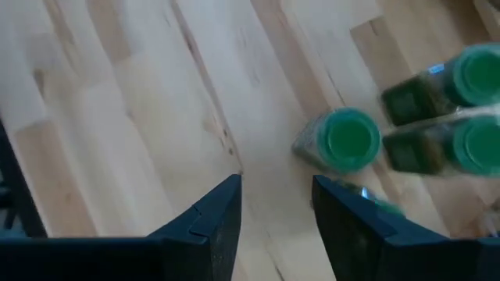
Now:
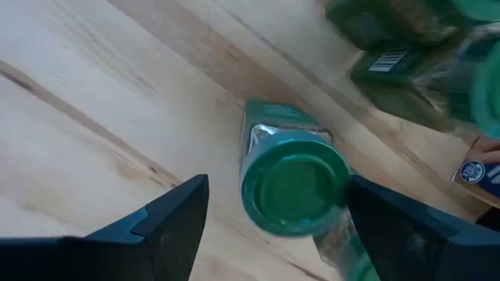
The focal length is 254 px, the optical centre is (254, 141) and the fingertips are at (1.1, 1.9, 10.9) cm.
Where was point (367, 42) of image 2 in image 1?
[402, 118]
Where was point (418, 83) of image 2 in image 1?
[427, 136]
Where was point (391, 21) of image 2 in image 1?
[422, 102]
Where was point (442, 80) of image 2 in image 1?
[439, 135]
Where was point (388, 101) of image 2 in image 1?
[404, 156]
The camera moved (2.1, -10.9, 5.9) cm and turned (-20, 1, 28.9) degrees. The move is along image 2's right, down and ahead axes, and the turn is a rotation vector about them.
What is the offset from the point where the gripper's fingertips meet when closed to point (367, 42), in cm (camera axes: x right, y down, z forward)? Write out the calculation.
In image 1: (402, 118)
Lens distortion: small
Without the rotation = (402, 118) rotated by (20, -1, -28.9) degrees = (361, -56)
Disparity in y = -56 - 42 = -98 px
Pixels from centre = -56 - 141 = -197 px
Depth = (focal length * move down - pixels from centre * move ahead) / disparity = (254 * (-10.9) - (-197) * 5.9) / (-98) = (-2768.6 - (-1162.3)) / (-98) = -1606.3 / (-98) = 16.4 cm
Right of the camera = (x - centre x) * depth / focal length = (367 - 254) * 16.4 / 254 = 7.3 cm
Down from the camera = (y - centre y) * depth / focal length = (42 - 141) * 16.4 / 254 = -6.4 cm
From the fingertips = (right, down, depth) - fingertips = (7.3, -6.4, 16.4) - (1.1, 1.9, 10.9) = (6.2, -8.3, 5.5) cm
Would the fingertips close on that exact spot? no
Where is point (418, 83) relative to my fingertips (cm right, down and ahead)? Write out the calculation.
In image 1: (427, 136)
Lens distortion: small
Without the rotation = (427, 136) rotated by (20, -1, -28.9) degrees = (393, -49)
Disparity in y = -49 - 83 = -132 px
Pixels from centre = -49 - 141 = -190 px
Depth = (focal length * move down - pixels from centre * move ahead) / disparity = (254 * (-10.9) - (-190) * 5.9) / (-132) = (-2768.6 - (-1121)) / (-132) = -1647.6 / (-132) = 12.5 cm
Right of the camera = (x - centre x) * depth / focal length = (418 - 254) * 12.5 / 254 = 8.1 cm
Down from the camera = (y - centre y) * depth / focal length = (83 - 141) * 12.5 / 254 = -2.9 cm
From the fingertips = (right, down, depth) - fingertips = (8.1, -2.9, 12.5) - (1.1, 1.9, 10.9) = (7.0, -4.8, 1.6) cm
Would the fingertips close on that exact spot? no
